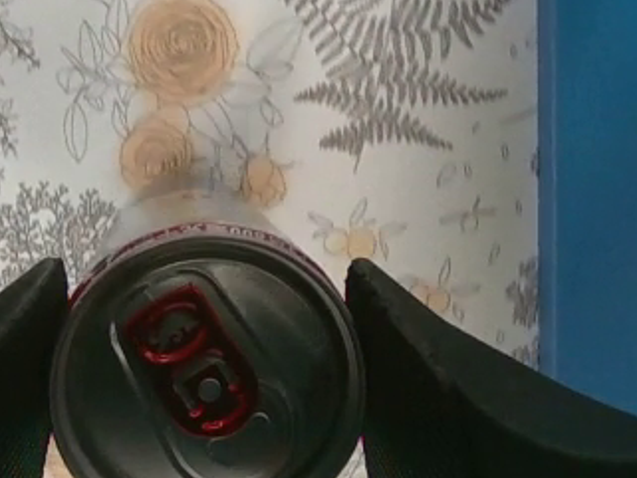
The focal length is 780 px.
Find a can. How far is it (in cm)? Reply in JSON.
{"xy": [207, 369], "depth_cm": 12.4}
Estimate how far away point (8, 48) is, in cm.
27.8
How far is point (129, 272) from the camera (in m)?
0.125
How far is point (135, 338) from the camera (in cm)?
12.4
